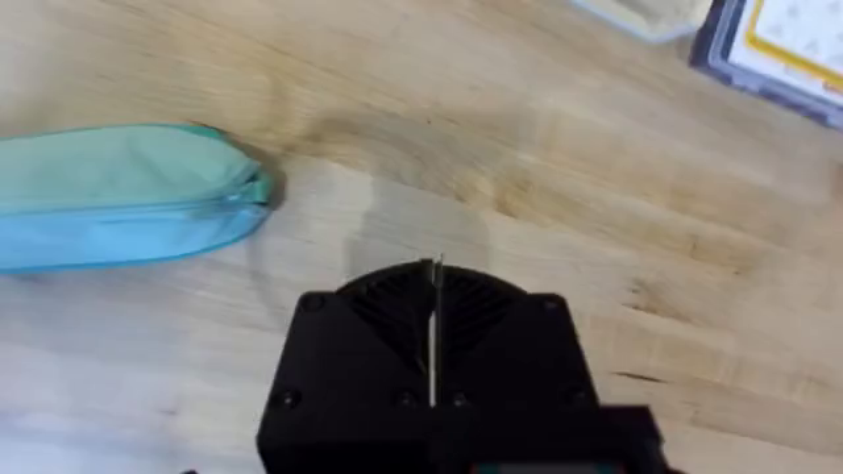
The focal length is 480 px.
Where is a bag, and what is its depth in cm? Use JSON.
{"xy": [125, 198], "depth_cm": 24.7}
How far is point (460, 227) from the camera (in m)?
0.379
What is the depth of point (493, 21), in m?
0.361
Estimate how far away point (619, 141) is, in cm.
39.6
